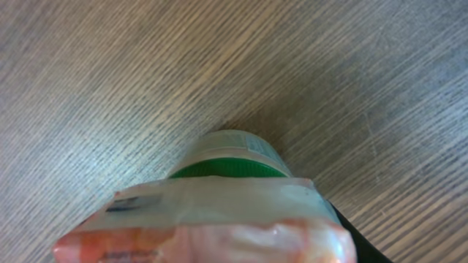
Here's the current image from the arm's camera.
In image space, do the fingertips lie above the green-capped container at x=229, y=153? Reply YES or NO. NO.
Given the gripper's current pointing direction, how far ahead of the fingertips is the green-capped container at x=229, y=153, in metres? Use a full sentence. The green-capped container at x=229, y=153 lies ahead of the gripper tips, along the gripper axis, by 0.015 metres.
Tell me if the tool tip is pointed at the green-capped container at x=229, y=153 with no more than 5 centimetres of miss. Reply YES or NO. YES
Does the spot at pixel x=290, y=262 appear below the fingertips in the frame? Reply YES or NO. YES.
